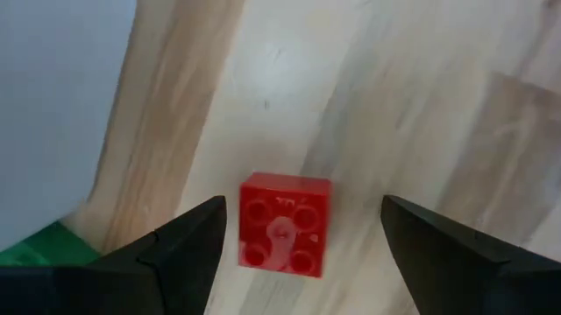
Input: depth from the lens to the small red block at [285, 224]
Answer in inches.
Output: 3.8
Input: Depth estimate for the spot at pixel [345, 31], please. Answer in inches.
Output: 4.0
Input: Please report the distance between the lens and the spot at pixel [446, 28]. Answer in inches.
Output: 3.7
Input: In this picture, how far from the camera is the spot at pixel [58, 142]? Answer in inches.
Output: 4.1
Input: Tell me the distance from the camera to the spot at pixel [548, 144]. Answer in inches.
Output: 3.8
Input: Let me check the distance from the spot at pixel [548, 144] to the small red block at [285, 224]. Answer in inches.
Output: 3.7
